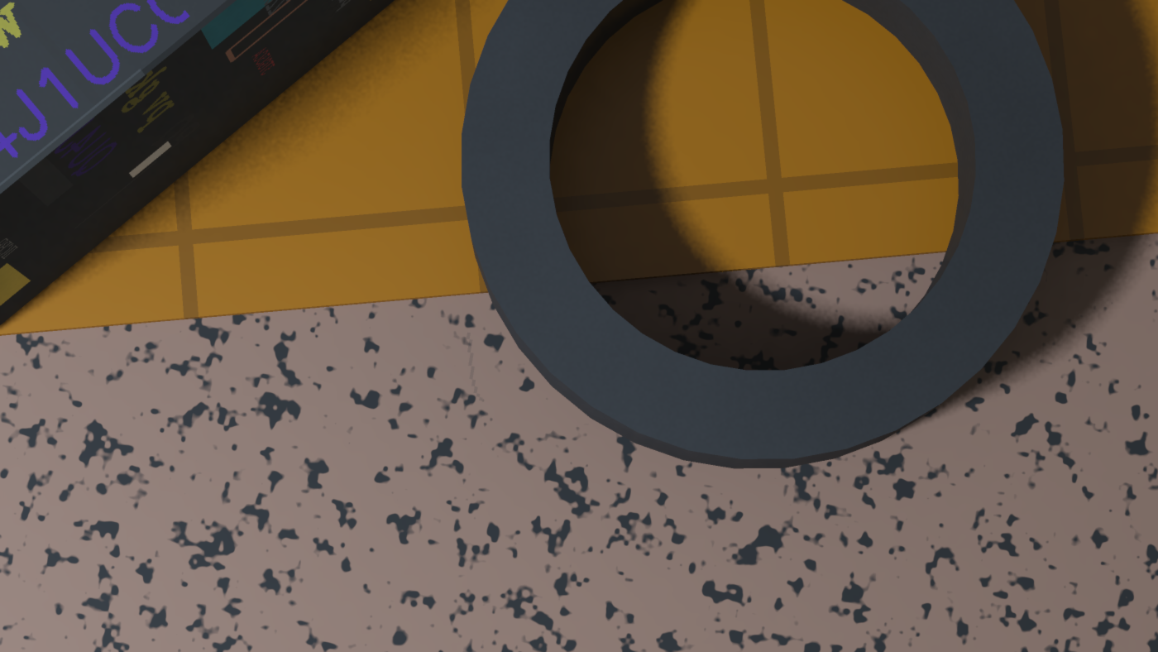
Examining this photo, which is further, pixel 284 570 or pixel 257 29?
pixel 284 570

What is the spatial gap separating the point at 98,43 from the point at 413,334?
0.333ft

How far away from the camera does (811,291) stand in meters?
0.565

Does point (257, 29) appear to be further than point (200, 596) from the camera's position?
No

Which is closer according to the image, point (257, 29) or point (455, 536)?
point (257, 29)

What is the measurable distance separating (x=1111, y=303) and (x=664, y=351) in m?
0.089

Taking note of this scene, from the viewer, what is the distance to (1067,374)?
0.563 metres

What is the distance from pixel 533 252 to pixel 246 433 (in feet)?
0.217

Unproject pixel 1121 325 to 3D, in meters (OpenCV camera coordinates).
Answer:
(0.101, 0.000, 0.564)

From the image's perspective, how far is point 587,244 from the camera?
22.18 inches

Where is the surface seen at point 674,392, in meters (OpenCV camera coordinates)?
(0.017, 0.012, 0.536)

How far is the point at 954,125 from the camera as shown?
22.09 inches

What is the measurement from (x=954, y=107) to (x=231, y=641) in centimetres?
16.4

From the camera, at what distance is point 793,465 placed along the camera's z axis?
0.555m

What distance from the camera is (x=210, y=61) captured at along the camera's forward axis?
509 mm

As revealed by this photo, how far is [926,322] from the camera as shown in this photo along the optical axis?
1.764ft

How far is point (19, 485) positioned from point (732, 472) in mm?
131

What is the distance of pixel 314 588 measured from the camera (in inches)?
21.97

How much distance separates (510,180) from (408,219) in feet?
0.102

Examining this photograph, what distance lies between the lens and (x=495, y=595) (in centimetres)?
55.8

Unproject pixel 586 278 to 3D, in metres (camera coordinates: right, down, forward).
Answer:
(0.001, -0.008, 0.538)
